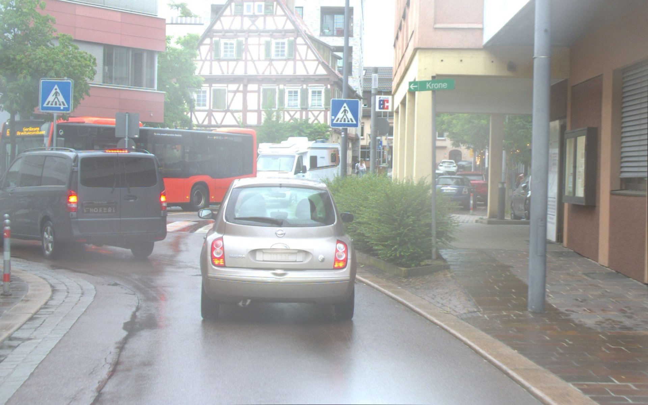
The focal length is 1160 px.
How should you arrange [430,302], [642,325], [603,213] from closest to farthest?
[642,325] < [430,302] < [603,213]

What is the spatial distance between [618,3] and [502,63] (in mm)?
5387

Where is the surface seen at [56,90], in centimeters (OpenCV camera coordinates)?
(-641, -260, 2797)

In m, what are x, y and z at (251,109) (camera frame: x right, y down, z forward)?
(-4.30, -5.43, 70.85)

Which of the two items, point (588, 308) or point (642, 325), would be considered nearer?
point (642, 325)

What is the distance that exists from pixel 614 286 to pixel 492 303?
2.51m

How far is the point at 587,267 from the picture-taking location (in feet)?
56.7

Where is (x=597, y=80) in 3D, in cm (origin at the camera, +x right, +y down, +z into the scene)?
(447, -190, 1878)

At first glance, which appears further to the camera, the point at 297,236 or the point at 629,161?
the point at 629,161

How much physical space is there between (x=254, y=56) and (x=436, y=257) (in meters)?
54.6

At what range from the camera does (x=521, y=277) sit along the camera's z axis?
15.8 metres

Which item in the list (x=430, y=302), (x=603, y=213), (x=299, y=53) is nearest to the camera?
(x=430, y=302)

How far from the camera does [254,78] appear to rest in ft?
232

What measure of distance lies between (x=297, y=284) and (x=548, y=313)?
277 cm

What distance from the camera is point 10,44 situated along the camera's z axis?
32.0m

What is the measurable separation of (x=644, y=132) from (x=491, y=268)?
2.87 metres

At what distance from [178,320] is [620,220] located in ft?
24.6

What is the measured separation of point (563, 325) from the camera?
11.6m

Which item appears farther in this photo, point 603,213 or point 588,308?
point 603,213

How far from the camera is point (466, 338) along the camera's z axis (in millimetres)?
11067

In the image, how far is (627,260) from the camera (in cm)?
1636

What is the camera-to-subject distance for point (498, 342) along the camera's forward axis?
10.8 metres

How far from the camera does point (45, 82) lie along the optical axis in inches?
1181
